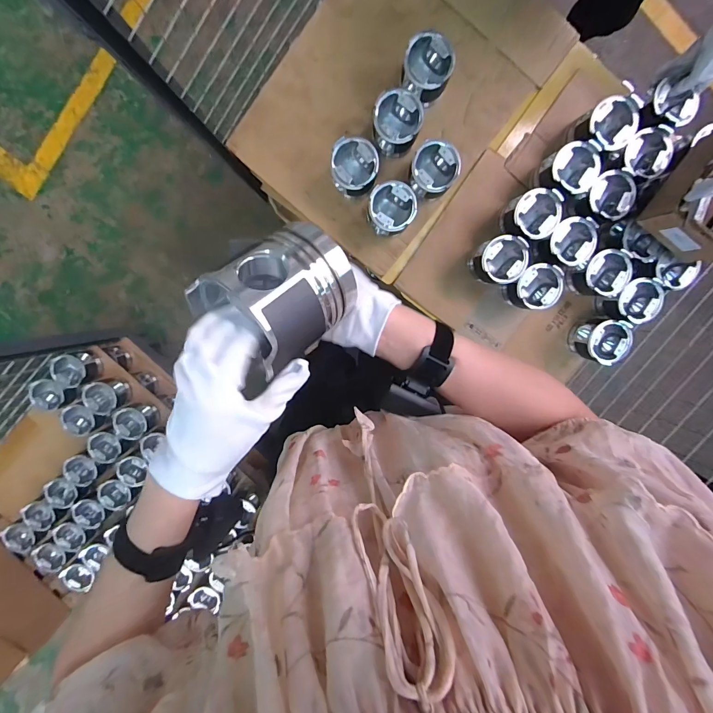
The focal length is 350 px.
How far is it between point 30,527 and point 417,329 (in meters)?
1.46

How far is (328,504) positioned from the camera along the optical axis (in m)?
0.25

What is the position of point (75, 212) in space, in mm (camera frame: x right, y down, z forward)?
(-1056, -541, 1321)

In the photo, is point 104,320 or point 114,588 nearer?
point 114,588

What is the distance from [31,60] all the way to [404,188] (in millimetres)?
1532

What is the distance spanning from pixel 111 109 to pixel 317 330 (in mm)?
1570

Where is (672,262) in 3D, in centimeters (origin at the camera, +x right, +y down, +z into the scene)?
(69.8, -20.7, 77.7)

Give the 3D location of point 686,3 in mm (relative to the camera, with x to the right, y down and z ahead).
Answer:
(997, -1065, 1062)

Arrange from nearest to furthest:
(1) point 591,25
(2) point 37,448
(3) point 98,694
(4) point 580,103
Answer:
1. (3) point 98,694
2. (4) point 580,103
3. (1) point 591,25
4. (2) point 37,448

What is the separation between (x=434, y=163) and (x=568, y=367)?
0.60 meters

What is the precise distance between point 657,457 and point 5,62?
6.899 ft

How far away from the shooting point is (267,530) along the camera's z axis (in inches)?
9.98

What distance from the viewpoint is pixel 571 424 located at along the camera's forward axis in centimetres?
33.5

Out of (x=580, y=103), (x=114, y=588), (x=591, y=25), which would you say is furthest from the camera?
(x=591, y=25)

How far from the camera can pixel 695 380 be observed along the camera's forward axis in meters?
0.62

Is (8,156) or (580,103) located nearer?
(580,103)

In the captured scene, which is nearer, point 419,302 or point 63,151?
point 419,302

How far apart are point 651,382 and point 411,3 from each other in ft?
3.05

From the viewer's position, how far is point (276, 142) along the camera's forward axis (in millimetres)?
809

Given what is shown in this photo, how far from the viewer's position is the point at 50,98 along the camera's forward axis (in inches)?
50.71

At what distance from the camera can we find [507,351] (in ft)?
2.93

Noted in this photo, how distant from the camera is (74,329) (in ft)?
4.69

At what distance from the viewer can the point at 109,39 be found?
41.3 centimetres
